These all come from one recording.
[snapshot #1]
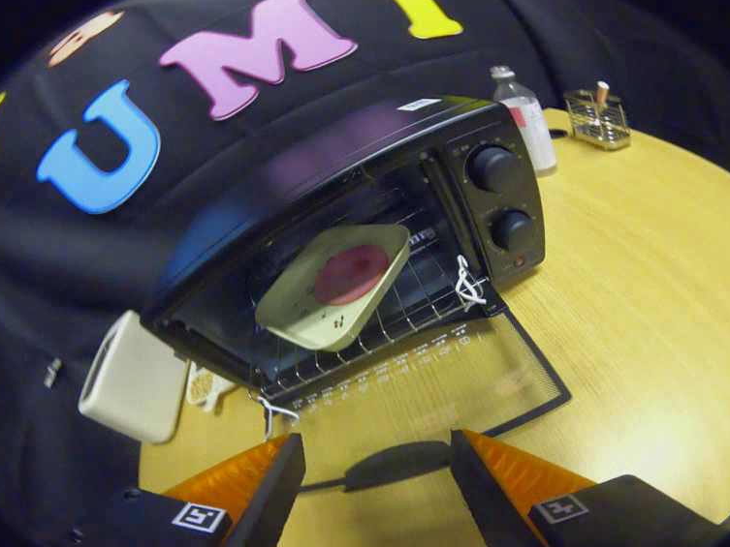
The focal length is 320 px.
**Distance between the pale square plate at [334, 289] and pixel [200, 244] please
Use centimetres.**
around 13.1 cm

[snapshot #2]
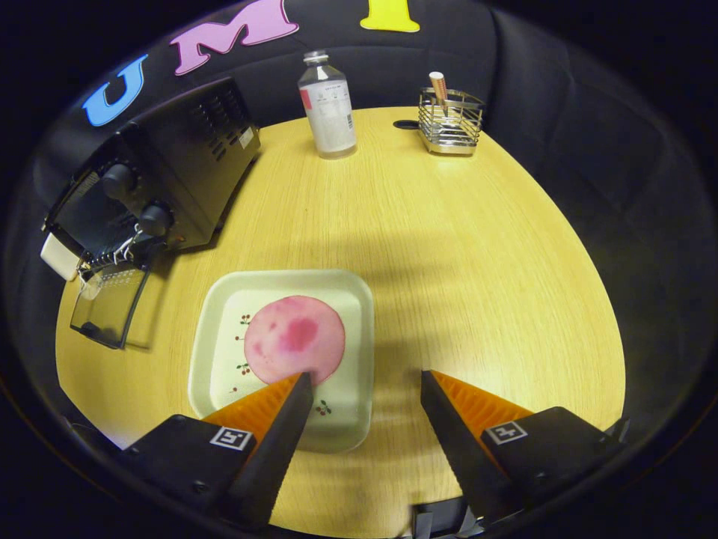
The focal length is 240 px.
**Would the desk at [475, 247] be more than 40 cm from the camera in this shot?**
no

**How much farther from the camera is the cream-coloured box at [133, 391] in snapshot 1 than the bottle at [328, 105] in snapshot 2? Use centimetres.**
11.2 cm

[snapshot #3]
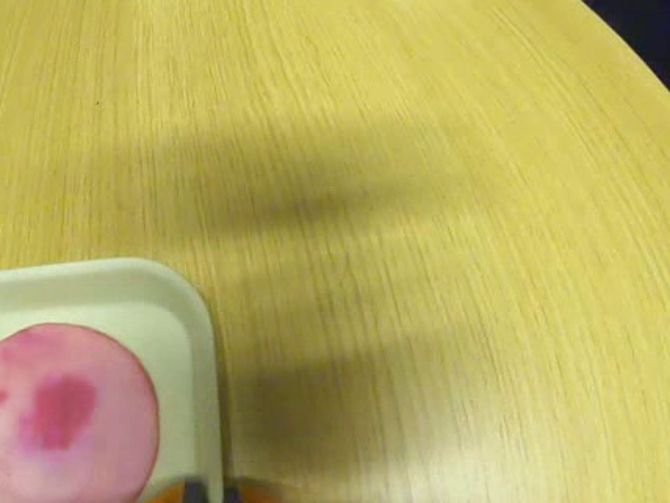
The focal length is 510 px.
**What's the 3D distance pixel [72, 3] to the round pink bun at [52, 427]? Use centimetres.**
around 29.5 cm

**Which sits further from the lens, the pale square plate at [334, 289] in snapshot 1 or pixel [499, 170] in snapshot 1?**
the pale square plate at [334, 289] in snapshot 1

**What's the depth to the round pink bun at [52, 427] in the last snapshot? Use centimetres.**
around 14.1 cm

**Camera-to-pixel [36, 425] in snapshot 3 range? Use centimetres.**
around 14.1 cm

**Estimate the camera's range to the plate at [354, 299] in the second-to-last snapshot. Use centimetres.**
around 19.4 cm

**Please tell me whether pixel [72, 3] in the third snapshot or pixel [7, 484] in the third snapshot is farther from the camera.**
pixel [72, 3] in the third snapshot

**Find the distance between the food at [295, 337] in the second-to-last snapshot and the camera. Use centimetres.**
around 18.0 cm

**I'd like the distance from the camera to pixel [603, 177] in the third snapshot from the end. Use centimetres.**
around 33.6 cm

